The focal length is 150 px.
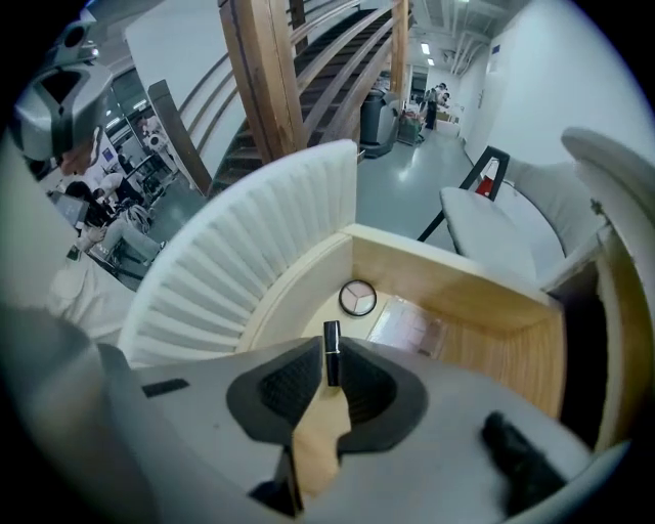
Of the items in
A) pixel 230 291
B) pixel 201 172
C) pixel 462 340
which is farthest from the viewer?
pixel 201 172

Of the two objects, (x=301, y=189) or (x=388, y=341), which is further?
(x=388, y=341)

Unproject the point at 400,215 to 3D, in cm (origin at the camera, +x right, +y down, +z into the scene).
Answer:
(49.9, -33.4, 104.7)

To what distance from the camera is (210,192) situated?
1366mm

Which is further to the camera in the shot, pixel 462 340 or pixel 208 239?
pixel 462 340

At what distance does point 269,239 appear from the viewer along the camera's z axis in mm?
94

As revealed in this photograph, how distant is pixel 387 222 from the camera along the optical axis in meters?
1.01

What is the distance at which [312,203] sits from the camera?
0.10 metres

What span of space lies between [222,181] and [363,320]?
183.2 cm

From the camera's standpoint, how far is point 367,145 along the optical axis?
1.43 m

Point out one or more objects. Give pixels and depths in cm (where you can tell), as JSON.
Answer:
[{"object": "lipstick", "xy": [332, 345]}, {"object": "flat palette", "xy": [406, 331], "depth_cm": 17.7}, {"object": "round compact", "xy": [357, 298], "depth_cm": 19.8}, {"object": "drawer", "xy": [450, 276], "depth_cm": 12.2}]

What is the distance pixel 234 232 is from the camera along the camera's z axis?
73 mm

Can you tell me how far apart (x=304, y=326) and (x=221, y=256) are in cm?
14.7

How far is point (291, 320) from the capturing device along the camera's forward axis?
142 millimetres

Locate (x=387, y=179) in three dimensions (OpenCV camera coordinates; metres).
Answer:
(0.521, -0.773, 1.317)

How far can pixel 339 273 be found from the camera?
179 mm

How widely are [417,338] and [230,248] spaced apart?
217 mm

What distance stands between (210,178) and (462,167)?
3.13 meters
